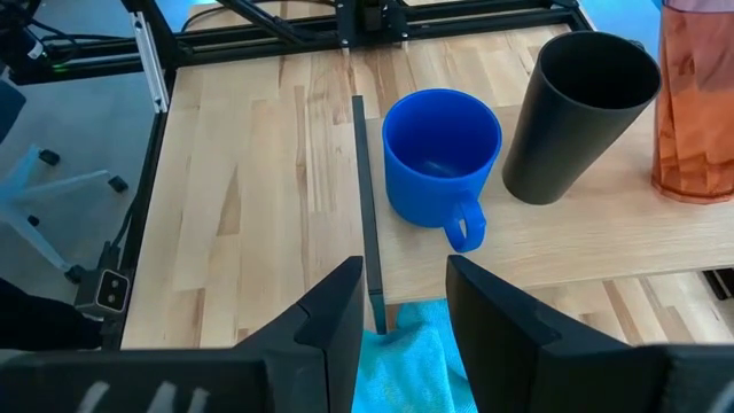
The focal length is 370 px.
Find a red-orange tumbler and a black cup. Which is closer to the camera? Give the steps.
Red-orange tumbler: at (694, 109), depth ≈ 28.5 cm
Black cup: at (579, 115), depth ≈ 23.5 cm
Compare the depths: 23.5 < 28.5
Answer: black cup
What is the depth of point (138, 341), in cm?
43.9
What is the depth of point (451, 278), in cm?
10.0
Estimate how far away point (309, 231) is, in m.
0.51
